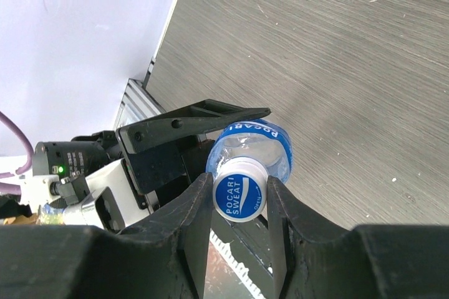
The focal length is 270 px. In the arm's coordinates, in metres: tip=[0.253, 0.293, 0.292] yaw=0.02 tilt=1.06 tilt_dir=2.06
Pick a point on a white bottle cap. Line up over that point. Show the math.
White bottle cap: pixel (239, 189)
Going straight down, the gripper lands at: (286, 175)
Gap right in the picture ~ 0.008 m, ignoring height (the point only appears left of the landing spot because of the viewpoint)
Gap up in the picture ~ -0.003 m
Picture right, in the arm's axes = (cos(yaw), sin(yaw)) = (cos(0.02), sin(0.02)) = (1.000, 0.020)
Picture up, in the arm's axes = (-sin(yaw), cos(yaw)) = (-0.020, 1.000)
Move = gap right * picture right + gap up * picture up = 0.008 * (1.000, 0.020) + (-0.003) * (-0.020, 1.000) = (0.008, -0.003) m
Target = tip + move = (0.253, 0.293) + (0.008, -0.003) = (0.261, 0.290) m
Distance to move = sqrt(0.008**2 + (-0.003)**2) = 0.009 m
Already lined up (within 0.02 m)? 0.009 < 0.02, so yes
